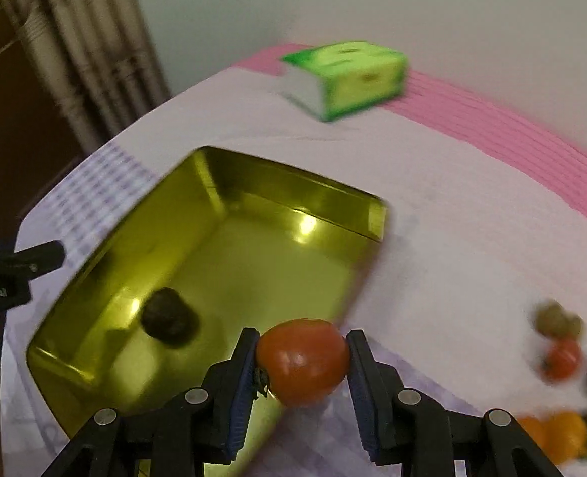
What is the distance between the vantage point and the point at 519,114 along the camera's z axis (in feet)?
1.09

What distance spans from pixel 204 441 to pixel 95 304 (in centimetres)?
20.1

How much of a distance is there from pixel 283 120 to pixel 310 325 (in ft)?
0.99

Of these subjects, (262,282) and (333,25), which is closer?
(262,282)

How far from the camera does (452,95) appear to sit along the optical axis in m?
0.37

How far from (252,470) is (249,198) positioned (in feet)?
0.71

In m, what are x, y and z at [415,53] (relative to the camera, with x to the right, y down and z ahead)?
(0.188, -0.295, 0.400)

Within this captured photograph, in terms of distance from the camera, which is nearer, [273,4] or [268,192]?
[268,192]

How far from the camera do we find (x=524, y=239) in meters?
0.22

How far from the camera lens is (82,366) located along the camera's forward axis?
7.54 inches

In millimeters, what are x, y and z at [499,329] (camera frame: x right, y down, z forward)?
(145, 61, 175)

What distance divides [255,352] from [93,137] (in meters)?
1.16

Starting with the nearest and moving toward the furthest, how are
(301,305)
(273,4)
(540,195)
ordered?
(301,305)
(540,195)
(273,4)

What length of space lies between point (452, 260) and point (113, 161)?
16.17 inches

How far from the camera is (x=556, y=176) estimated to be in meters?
0.26

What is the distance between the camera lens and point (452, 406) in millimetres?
151

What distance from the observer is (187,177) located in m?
0.26

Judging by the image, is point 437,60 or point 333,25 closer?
point 437,60

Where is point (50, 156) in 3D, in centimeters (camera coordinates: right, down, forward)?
(-92.7, -33.1, 88.6)

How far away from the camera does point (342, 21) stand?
0.44 m

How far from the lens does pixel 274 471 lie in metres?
0.14

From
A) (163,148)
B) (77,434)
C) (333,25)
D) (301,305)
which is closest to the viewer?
(77,434)

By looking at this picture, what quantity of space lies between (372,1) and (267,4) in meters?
0.25
